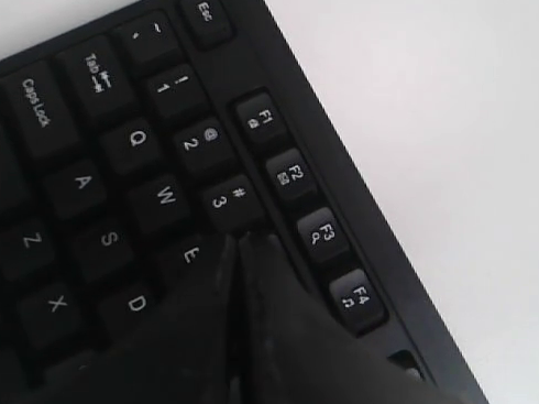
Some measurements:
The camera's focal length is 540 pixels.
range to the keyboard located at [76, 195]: 15 centimeters
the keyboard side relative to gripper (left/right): Left
